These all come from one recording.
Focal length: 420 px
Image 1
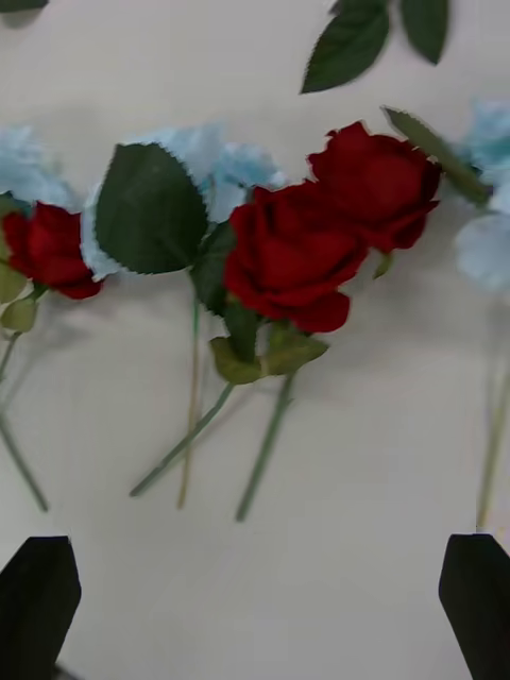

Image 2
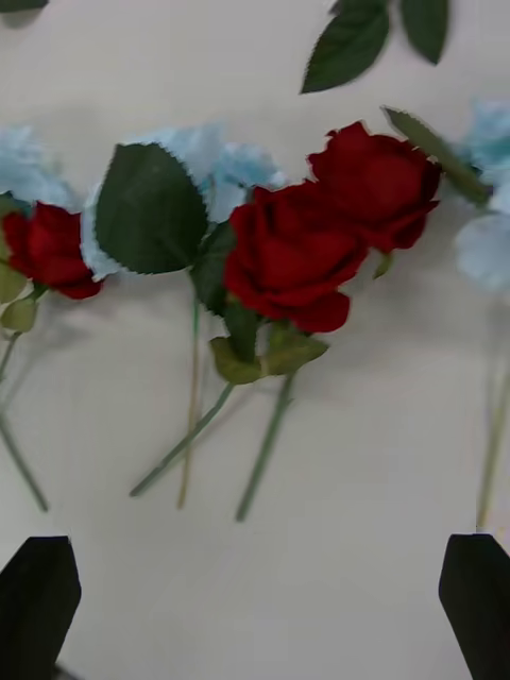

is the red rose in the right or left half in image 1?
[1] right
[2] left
[2] left
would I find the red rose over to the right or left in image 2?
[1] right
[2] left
[2] left
